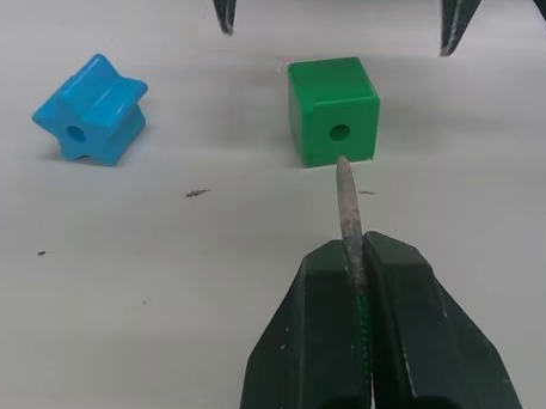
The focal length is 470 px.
For the blue block, is its width over 1.5 cm? Return a boolean.
Answer:
True
the depth at the blue block?
Answer:
16.2 cm.
